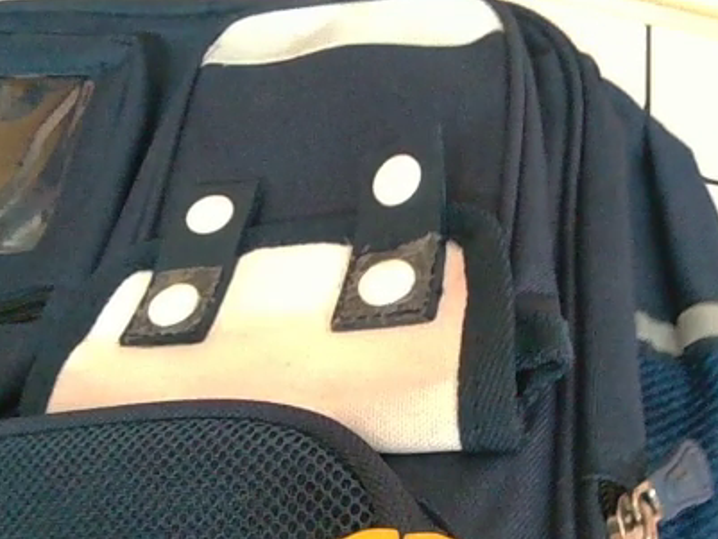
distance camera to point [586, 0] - 42 cm
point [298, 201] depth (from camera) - 25 cm
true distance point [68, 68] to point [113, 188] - 7 cm
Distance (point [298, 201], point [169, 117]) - 7 cm
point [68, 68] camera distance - 31 cm
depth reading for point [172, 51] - 31 cm
